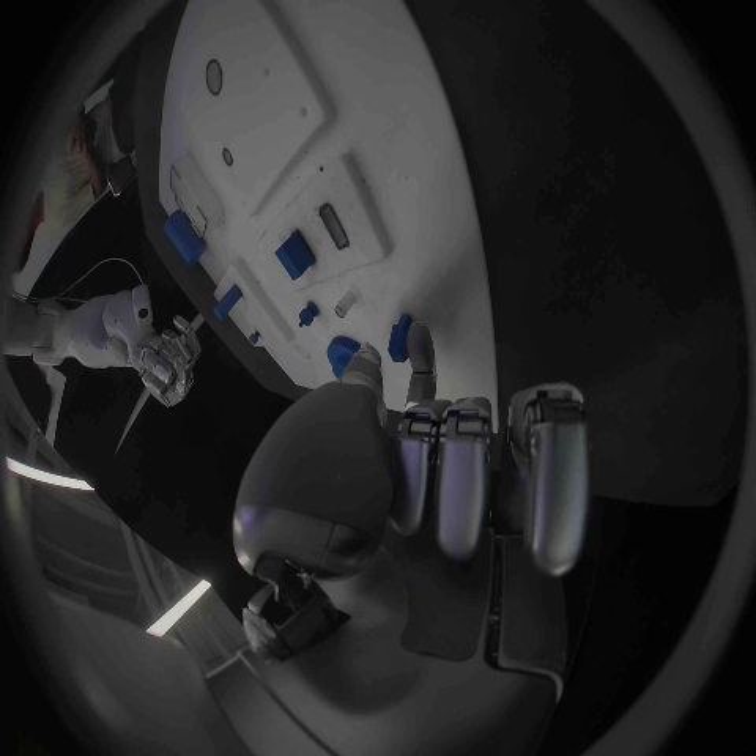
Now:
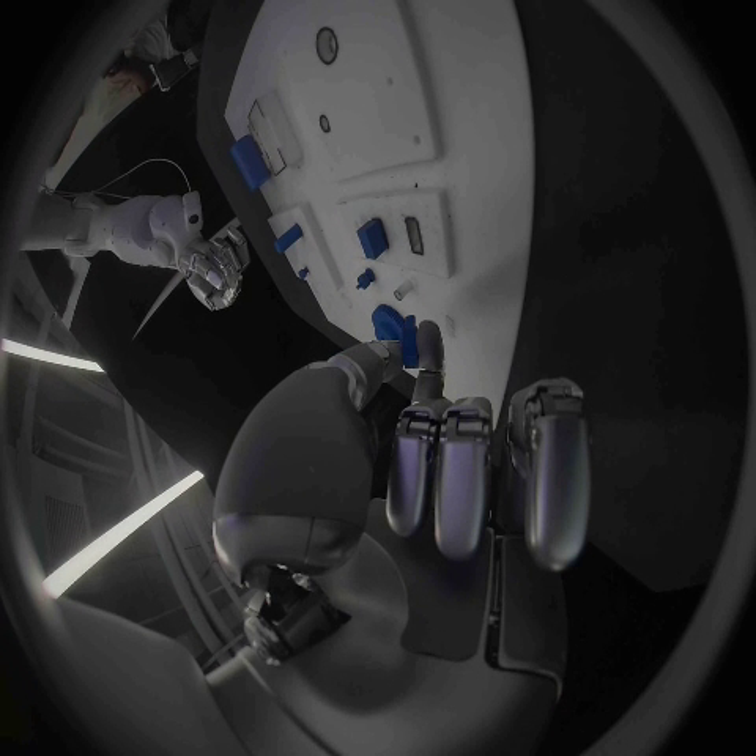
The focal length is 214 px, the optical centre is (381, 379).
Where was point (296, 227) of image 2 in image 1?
[235, 288]
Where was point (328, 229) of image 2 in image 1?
[262, 276]
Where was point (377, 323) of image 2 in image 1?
[334, 361]
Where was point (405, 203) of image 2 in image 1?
[314, 193]
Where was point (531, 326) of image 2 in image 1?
[502, 270]
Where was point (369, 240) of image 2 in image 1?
[290, 258]
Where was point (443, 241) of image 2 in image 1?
[363, 212]
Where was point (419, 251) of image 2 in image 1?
[345, 242]
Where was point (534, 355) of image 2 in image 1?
[517, 307]
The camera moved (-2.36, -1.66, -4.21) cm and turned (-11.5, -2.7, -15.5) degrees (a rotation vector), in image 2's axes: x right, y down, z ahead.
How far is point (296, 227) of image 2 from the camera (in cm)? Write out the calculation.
Same point in image 1: (235, 288)
Lens distortion: too large to triangulate
Estimated depth ≈ 23.7 cm
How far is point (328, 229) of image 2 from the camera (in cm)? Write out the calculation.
Same point in image 1: (262, 276)
Lens distortion: too large to triangulate
Estimated depth ≈ 22.4 cm
